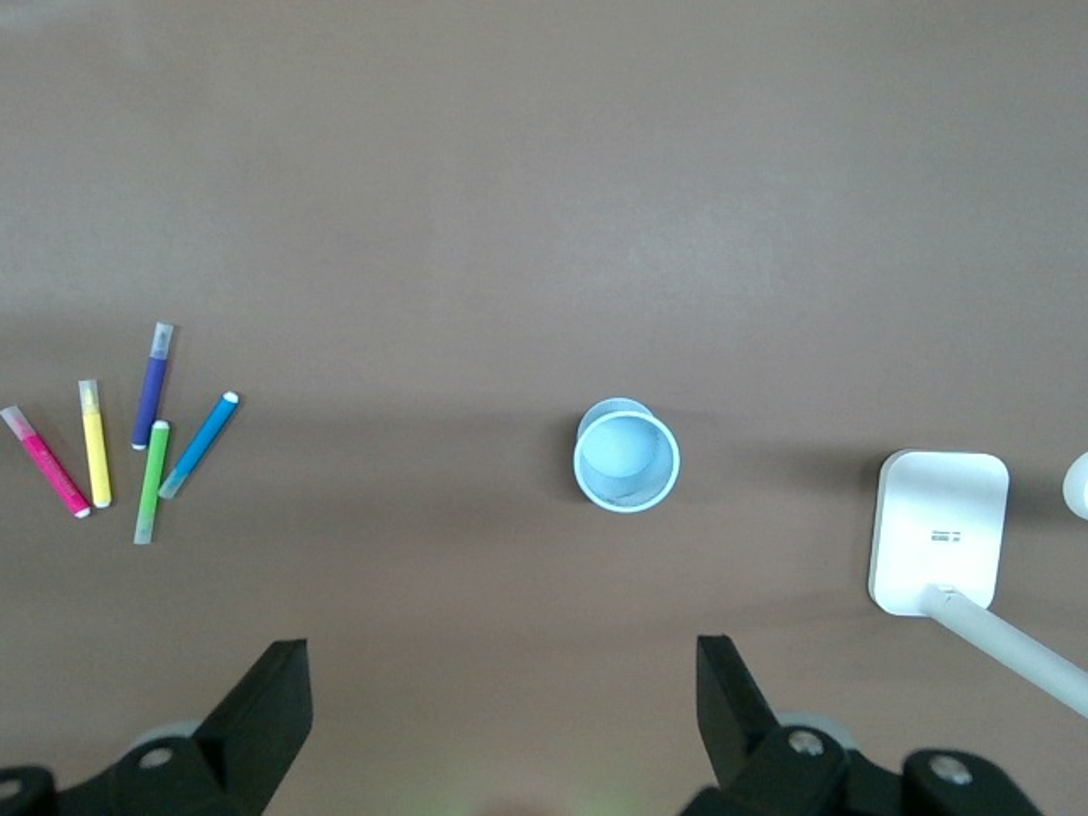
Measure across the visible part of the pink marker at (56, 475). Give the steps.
True size ~ 13.5 cm
Opposite edges: (6, 408), (86, 516)
Apparent size = sqrt((86 - 6)**2 + (516 - 408)**2) = 134 px
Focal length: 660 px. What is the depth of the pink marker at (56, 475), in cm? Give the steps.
Distance from the camera = focal length * true size / apparent size = 660 * 13.5 / 134 = 66.5 cm
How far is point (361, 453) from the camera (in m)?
0.668
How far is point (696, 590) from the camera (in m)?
0.674
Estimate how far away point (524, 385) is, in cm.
65.3
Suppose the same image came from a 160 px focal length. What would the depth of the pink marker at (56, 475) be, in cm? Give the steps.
Distance from the camera = focal length * true size / apparent size = 160 * 13.5 / 134 = 16.1 cm
